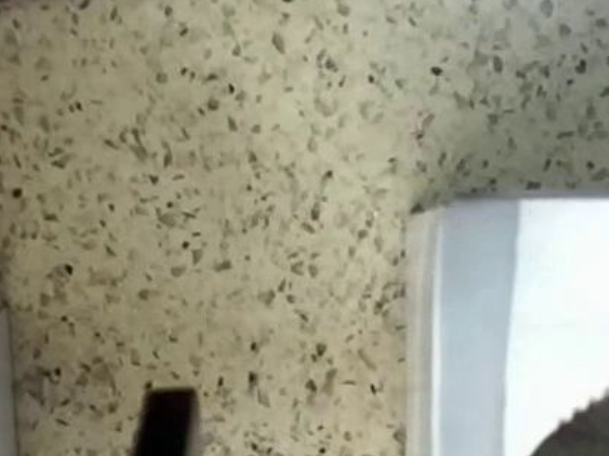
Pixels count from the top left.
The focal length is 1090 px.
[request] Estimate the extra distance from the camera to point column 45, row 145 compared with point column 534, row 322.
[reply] Relative to point column 534, row 322, point column 45, row 145 is further back by 0.135 m.
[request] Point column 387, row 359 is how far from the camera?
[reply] From the lens, point column 387, row 359 is about 0.309 m away.
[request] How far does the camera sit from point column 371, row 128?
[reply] The z-distance from the camera to point column 371, row 128 is 0.309 m.
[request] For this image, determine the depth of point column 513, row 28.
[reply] Seen from the camera, point column 513, row 28 lies at a depth of 0.307 m.
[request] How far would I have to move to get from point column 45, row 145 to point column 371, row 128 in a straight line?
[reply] Measured in 3D, the distance from point column 45, row 145 to point column 371, row 128 is 0.093 m.
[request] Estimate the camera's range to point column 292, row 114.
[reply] Relative to the camera, point column 292, row 114 sits at a depth of 0.310 m.
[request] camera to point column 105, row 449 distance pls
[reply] The camera sees point column 105, row 449 at a depth of 0.313 m.
